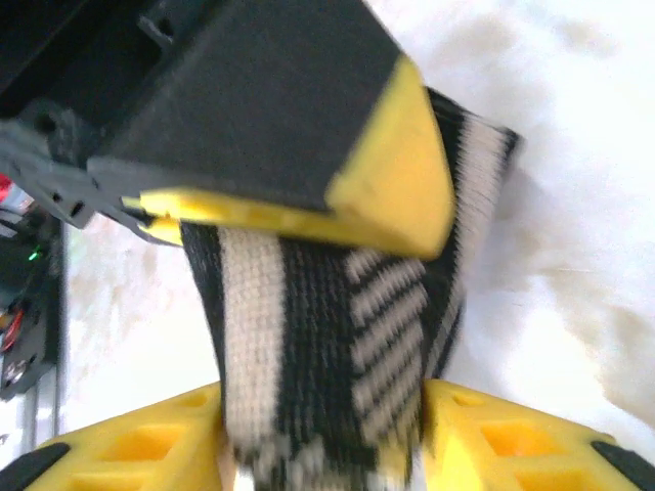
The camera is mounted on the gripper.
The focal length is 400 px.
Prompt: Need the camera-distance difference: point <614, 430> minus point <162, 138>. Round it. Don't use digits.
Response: Two inches

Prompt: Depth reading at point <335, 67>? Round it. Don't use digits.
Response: Three inches

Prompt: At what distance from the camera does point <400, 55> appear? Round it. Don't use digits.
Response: Three inches

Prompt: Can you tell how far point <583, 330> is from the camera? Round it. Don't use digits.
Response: Four inches

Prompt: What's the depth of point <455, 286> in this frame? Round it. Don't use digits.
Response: Four inches

